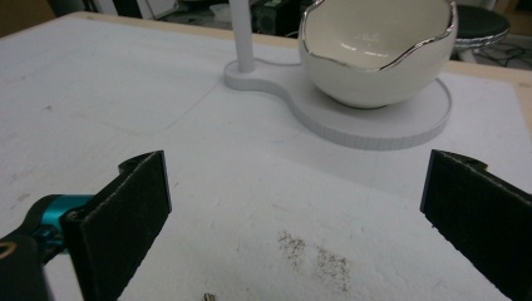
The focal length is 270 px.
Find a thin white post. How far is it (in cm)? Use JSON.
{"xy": [242, 31], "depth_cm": 30.4}
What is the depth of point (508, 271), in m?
0.065
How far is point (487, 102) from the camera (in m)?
0.291
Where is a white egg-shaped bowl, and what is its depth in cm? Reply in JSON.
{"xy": [377, 57], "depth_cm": 29.5}
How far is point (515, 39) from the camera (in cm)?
184.3
